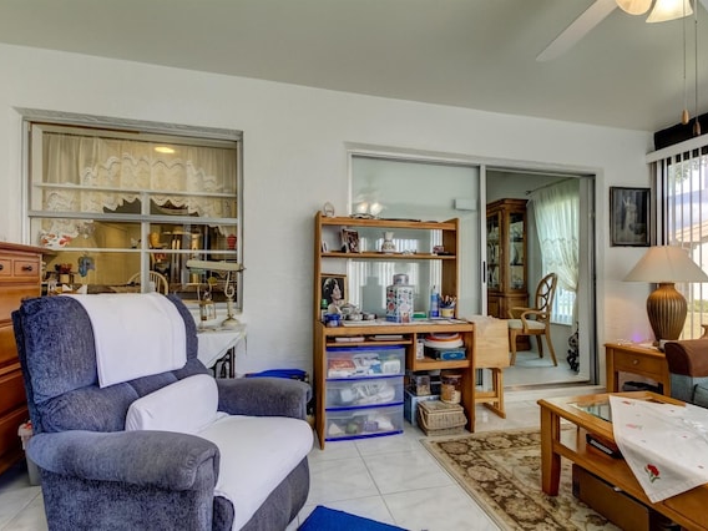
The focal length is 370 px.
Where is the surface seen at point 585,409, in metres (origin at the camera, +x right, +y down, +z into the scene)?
(1.15, 0.71, 1.80)

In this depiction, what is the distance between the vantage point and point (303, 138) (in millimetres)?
2866

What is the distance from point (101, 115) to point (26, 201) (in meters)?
0.76

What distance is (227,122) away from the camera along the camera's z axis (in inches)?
108

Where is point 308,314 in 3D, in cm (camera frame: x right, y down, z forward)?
(-34, 37, 284)

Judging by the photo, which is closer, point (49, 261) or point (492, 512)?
point (492, 512)

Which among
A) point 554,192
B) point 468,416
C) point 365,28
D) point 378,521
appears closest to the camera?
point 378,521

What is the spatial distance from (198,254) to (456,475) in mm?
2261

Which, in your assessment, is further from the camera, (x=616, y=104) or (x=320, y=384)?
(x=616, y=104)

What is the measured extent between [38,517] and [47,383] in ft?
2.98

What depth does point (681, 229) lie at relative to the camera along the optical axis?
132 inches

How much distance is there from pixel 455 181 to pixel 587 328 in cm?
200

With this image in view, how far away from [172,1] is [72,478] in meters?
2.22

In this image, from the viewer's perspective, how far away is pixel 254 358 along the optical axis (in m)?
2.75

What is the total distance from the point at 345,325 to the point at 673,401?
1.82m

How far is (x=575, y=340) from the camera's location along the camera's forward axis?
13.7 feet

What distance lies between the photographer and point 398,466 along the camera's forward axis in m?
2.09

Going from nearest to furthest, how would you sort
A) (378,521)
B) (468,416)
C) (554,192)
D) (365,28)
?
(378,521)
(365,28)
(468,416)
(554,192)

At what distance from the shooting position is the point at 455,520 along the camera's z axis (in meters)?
1.62

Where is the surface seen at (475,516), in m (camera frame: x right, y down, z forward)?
(0.54, 1.12, 1.64)

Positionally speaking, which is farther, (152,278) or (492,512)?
(152,278)

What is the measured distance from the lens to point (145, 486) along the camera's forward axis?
1.17m

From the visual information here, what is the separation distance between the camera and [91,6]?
2054 millimetres
